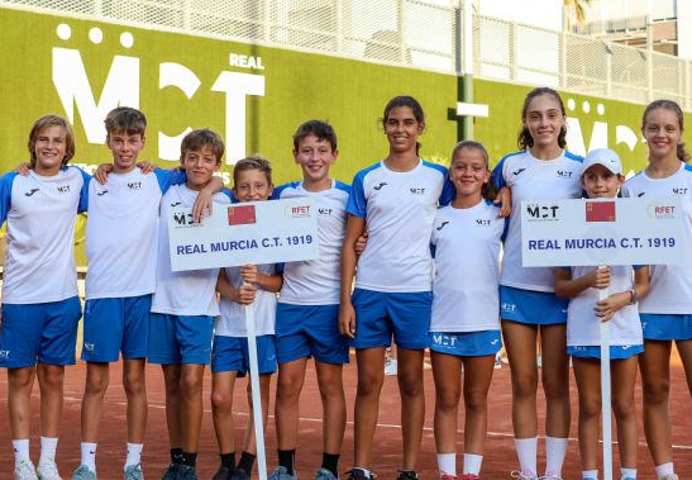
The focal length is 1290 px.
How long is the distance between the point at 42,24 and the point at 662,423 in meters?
13.0

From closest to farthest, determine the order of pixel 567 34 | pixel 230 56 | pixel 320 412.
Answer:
1. pixel 320 412
2. pixel 230 56
3. pixel 567 34

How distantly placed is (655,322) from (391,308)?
122cm

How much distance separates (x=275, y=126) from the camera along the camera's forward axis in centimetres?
2012

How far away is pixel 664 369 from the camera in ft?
19.5

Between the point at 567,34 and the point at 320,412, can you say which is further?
the point at 567,34

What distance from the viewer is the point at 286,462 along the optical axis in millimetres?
6363

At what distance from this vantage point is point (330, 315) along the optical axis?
20.5 ft

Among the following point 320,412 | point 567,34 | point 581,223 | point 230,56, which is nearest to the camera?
point 581,223

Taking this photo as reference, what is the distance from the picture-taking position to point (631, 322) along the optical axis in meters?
5.87

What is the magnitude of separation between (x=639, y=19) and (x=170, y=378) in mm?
52582

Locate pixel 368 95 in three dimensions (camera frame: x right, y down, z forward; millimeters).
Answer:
(383, -2427, 21741)

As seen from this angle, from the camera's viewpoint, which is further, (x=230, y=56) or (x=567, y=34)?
(x=567, y=34)

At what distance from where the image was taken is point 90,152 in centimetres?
1738

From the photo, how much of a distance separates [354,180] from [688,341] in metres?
1.76

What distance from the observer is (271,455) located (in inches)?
296

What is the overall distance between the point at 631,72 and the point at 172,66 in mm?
11983

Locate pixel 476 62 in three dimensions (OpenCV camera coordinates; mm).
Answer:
(2361, -3209, 23392)

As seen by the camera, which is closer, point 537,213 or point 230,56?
point 537,213

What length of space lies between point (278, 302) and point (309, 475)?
110cm

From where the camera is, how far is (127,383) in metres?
6.32

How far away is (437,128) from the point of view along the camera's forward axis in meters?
23.0

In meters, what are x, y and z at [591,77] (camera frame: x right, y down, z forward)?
(4.93, -3.26, 25.92)
